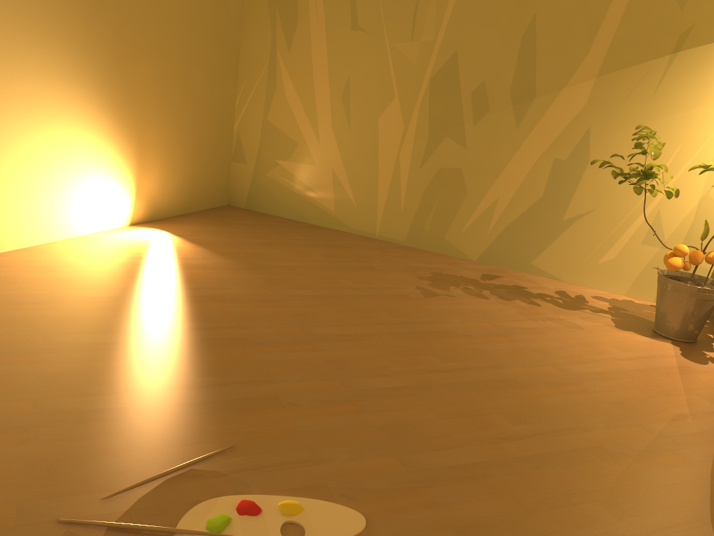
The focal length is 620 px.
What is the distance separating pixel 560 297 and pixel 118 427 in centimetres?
217

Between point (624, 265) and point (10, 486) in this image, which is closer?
point (10, 486)

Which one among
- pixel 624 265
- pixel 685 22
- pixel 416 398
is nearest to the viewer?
pixel 416 398

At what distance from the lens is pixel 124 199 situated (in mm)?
3074

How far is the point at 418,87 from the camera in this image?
131 inches

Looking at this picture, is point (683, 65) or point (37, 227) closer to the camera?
point (37, 227)

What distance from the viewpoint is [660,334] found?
8.64 feet

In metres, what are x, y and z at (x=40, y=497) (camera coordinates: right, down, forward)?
(-0.61, 0.44, 1.19)

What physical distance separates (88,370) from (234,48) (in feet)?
8.20

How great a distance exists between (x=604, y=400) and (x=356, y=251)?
1.62 meters

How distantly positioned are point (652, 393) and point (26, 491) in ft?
6.00

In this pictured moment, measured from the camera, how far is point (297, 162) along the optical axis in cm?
370

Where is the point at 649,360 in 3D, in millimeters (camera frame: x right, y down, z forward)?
(1103, 348, 2331)

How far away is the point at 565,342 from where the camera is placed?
7.86ft

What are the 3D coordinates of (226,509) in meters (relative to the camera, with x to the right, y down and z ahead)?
(-0.26, 0.48, 1.22)

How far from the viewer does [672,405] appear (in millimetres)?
1975

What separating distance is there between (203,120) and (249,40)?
1.86ft

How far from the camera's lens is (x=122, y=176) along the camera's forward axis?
9.92 ft

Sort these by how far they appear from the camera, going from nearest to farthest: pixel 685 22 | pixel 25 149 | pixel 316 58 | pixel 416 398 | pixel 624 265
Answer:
pixel 416 398
pixel 25 149
pixel 685 22
pixel 624 265
pixel 316 58

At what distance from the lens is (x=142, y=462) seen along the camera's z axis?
1333mm

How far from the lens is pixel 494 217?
3325 millimetres

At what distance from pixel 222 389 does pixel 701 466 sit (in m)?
1.29

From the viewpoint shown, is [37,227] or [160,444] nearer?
[160,444]
